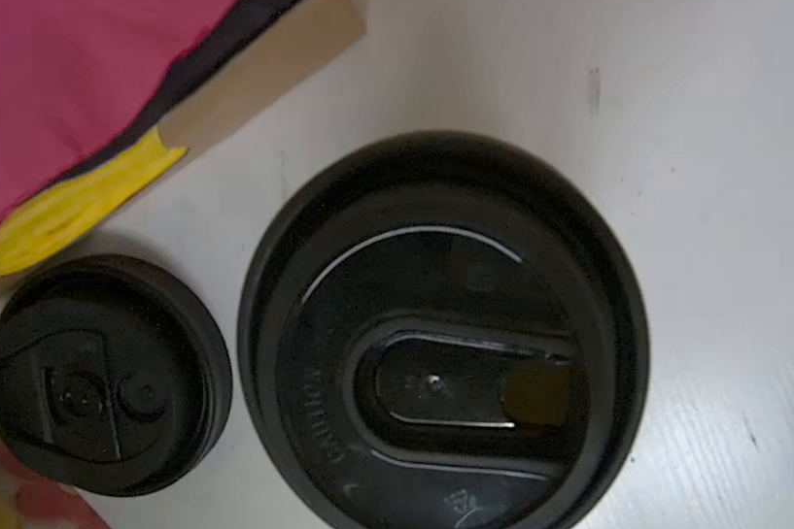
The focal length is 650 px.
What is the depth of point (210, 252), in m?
0.250
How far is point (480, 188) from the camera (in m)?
0.124
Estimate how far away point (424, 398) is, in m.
0.131
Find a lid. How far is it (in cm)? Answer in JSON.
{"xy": [109, 385], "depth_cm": 23.9}
